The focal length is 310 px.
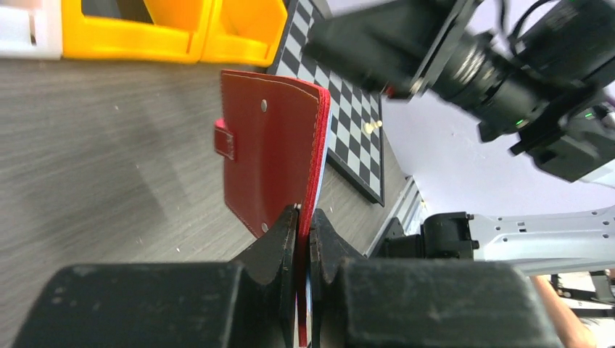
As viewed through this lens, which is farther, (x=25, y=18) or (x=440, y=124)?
(x=440, y=124)

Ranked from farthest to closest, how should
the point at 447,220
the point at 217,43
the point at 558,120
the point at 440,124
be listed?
1. the point at 440,124
2. the point at 447,220
3. the point at 217,43
4. the point at 558,120

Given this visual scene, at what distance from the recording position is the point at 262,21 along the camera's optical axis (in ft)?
1.279

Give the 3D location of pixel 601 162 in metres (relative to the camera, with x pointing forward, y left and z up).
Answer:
(0.274, -0.260, 0.011)

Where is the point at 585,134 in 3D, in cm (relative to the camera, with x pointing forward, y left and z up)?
(25.9, -23.3, 3.4)

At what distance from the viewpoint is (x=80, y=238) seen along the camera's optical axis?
0.214 metres

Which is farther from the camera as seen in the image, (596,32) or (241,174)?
(596,32)

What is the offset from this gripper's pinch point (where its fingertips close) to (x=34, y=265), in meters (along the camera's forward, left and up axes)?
(0.043, 0.166, -0.038)

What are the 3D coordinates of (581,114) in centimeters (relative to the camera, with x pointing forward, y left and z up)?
(25.7, -22.8, 5.0)

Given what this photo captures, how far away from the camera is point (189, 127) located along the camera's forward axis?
12.39 inches

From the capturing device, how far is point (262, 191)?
0.167 metres

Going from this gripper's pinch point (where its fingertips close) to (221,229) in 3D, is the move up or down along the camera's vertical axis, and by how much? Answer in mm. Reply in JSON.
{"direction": "down", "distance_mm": 35}

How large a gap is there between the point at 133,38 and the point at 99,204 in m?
0.133

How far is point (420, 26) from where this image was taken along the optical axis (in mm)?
212

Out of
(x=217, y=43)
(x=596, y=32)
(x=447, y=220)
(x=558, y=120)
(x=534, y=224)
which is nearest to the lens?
(x=596, y=32)

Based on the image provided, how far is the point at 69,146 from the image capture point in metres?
0.226

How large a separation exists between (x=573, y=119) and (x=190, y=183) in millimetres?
338

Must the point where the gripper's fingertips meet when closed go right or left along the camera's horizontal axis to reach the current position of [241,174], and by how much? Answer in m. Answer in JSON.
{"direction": "left", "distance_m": 0.037}

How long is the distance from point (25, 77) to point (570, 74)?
396 millimetres

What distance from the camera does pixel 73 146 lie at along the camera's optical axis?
0.749ft

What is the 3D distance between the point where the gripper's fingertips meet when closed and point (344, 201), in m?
0.364

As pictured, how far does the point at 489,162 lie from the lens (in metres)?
0.702

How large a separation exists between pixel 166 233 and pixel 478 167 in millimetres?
688

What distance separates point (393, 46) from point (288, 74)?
25.7 cm

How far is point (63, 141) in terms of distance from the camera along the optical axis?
22.4cm

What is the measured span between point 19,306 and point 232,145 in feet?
0.511

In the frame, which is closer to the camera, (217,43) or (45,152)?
(45,152)
